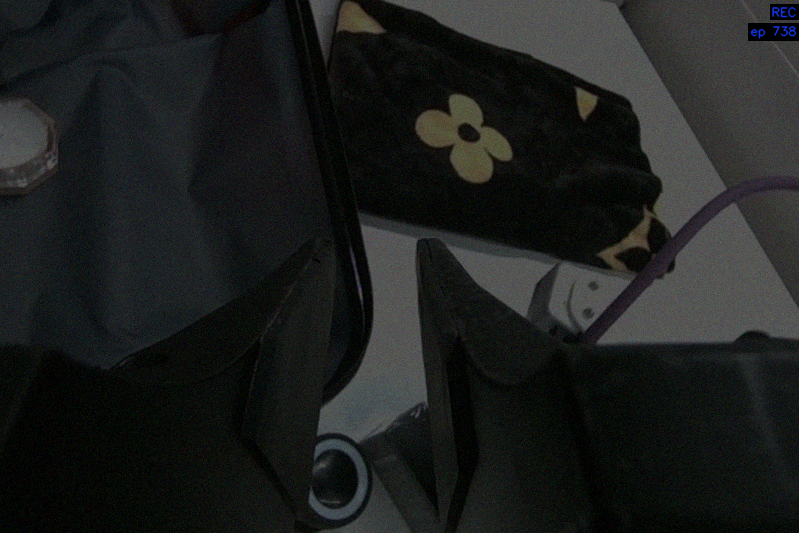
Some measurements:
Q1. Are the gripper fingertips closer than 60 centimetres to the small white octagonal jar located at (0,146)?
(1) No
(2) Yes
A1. 2

